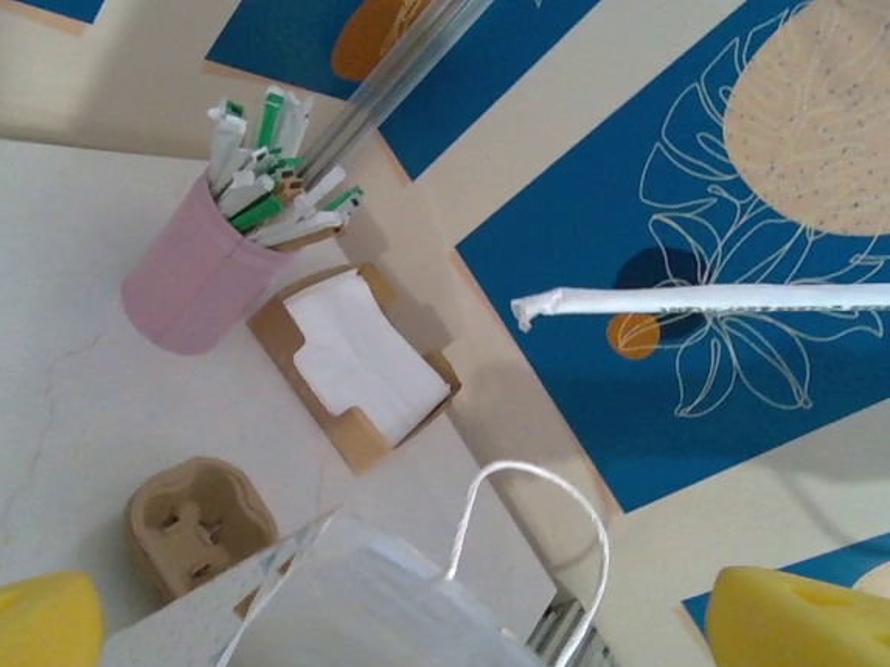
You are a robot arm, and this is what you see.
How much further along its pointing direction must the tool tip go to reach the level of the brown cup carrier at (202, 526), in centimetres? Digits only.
31.3
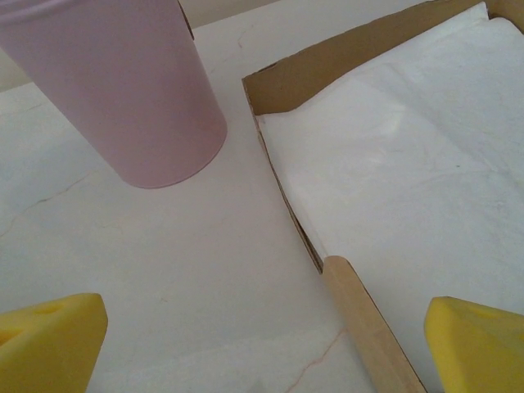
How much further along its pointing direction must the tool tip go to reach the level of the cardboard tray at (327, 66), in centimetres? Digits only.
18.8
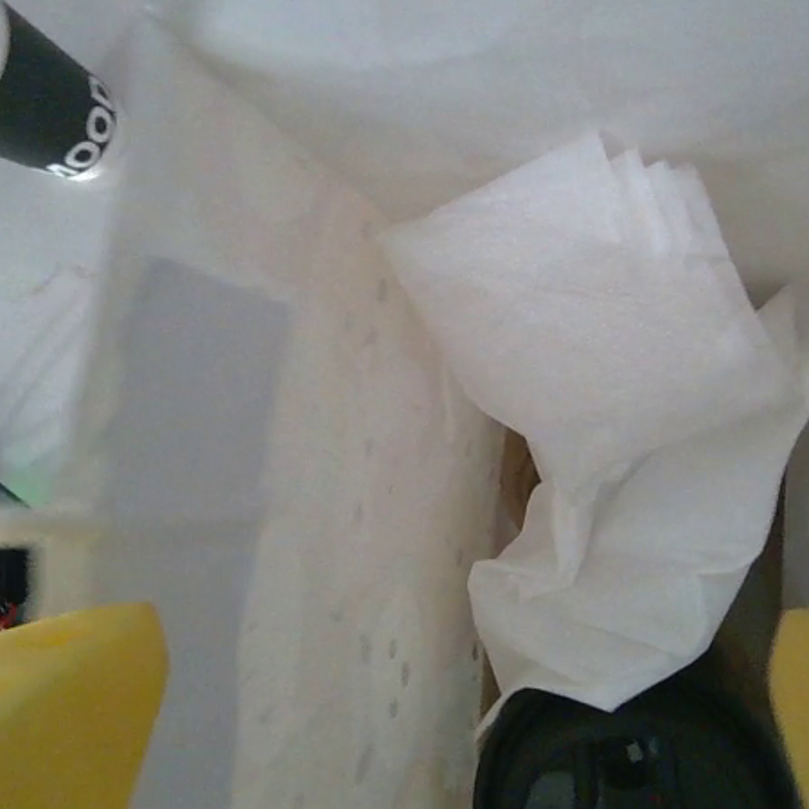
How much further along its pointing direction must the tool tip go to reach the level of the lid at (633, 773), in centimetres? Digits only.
5.6
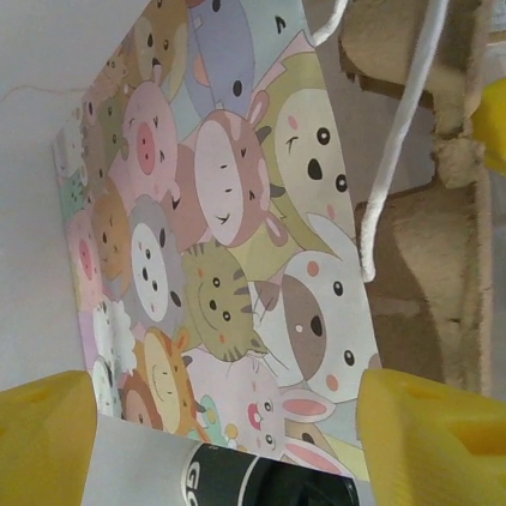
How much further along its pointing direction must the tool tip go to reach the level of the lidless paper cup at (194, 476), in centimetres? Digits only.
15.7
